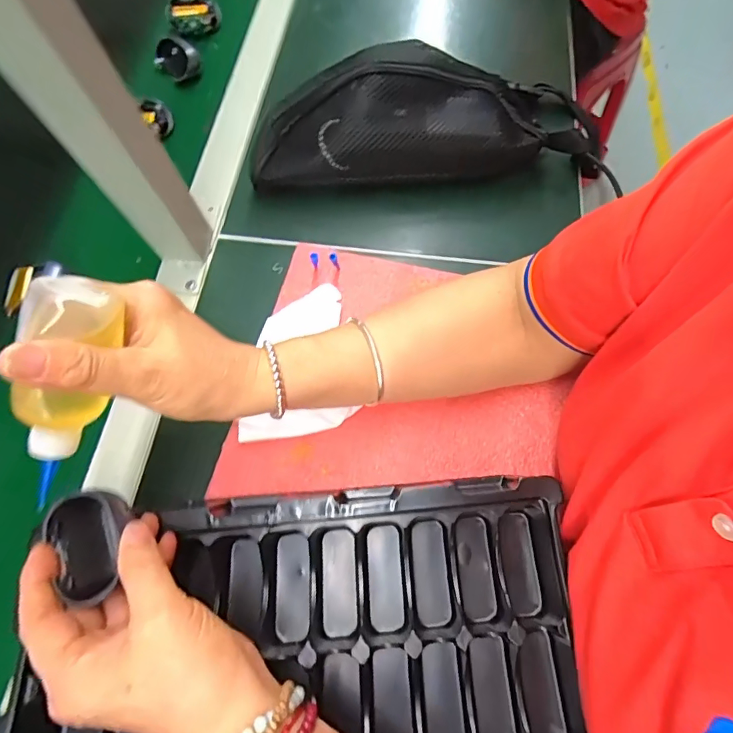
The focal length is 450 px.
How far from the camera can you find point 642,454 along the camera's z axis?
22.1cm

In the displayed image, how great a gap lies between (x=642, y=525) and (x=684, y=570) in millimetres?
26

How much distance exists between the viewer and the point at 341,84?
383mm

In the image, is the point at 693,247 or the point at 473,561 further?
the point at 473,561

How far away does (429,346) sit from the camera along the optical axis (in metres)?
0.297

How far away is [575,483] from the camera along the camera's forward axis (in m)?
0.267

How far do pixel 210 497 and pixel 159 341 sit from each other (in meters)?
0.147

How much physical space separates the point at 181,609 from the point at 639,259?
289mm

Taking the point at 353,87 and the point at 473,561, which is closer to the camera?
the point at 473,561

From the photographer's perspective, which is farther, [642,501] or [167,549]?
[167,549]

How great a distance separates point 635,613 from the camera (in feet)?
0.702

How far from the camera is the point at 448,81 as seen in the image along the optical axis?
38.5 cm

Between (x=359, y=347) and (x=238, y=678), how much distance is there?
0.182 metres

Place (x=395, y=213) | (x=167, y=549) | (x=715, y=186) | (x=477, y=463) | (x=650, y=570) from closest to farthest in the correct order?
(x=715, y=186) < (x=650, y=570) < (x=167, y=549) < (x=477, y=463) < (x=395, y=213)

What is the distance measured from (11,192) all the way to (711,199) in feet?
2.815

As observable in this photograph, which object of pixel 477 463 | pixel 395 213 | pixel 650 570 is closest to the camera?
pixel 650 570

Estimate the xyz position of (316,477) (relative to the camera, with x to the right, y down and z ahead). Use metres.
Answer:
(-0.035, 0.081, 0.345)

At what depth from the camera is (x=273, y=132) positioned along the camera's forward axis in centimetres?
39.9

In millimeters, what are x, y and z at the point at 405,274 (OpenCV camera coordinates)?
(37, -82, 396)

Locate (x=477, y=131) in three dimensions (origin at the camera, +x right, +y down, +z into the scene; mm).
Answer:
(102, -215, 397)

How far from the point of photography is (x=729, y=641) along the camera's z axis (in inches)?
6.80

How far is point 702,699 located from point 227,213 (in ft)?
1.479

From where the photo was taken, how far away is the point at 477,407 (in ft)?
1.165
